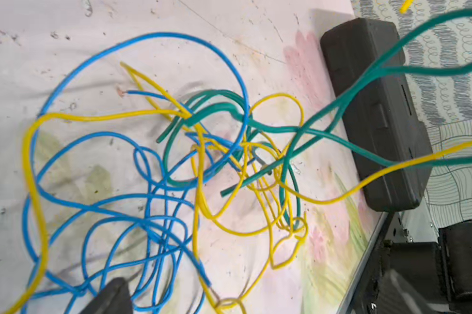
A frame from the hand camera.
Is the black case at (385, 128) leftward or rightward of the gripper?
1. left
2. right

2

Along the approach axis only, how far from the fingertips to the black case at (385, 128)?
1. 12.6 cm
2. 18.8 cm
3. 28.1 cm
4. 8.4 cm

3

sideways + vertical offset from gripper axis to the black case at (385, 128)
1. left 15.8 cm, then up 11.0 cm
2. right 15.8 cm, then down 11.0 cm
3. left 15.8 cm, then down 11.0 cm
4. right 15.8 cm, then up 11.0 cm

2

